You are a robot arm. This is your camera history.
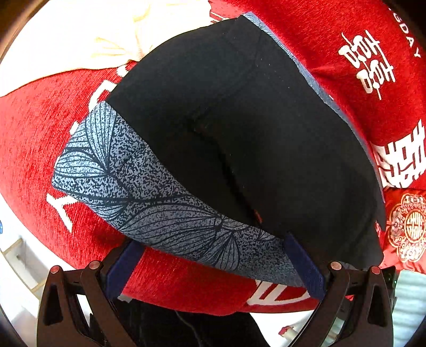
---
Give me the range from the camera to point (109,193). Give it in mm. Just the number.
79
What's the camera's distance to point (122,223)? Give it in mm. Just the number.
83
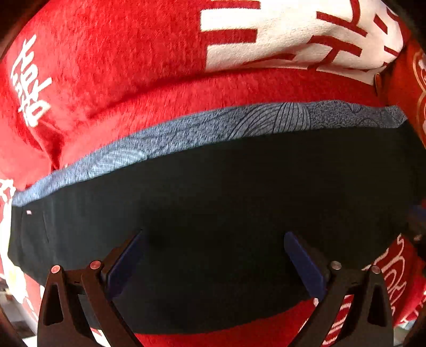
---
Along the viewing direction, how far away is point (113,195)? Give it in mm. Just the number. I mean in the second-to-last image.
80
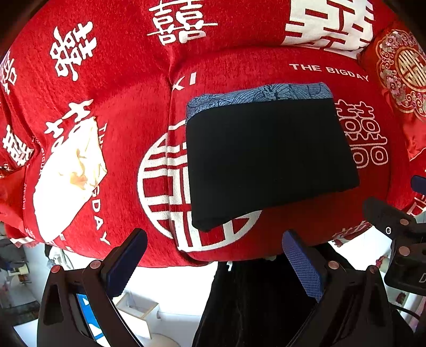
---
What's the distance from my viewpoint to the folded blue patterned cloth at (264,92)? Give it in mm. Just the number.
210
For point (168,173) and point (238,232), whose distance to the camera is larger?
point (168,173)
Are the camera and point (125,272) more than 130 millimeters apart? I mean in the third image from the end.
No.
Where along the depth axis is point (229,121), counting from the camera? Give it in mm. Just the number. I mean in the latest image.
224
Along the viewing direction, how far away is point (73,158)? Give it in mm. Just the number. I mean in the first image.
71
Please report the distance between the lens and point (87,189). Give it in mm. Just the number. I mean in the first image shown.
74
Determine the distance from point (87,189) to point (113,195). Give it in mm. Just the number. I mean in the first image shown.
17
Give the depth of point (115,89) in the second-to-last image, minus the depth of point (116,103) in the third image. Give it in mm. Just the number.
-246
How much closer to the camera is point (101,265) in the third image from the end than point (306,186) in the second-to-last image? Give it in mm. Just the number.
64
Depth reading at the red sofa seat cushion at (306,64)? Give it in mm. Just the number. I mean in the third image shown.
291
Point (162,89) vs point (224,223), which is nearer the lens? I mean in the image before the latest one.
point (224,223)
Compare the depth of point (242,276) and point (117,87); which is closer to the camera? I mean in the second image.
point (242,276)
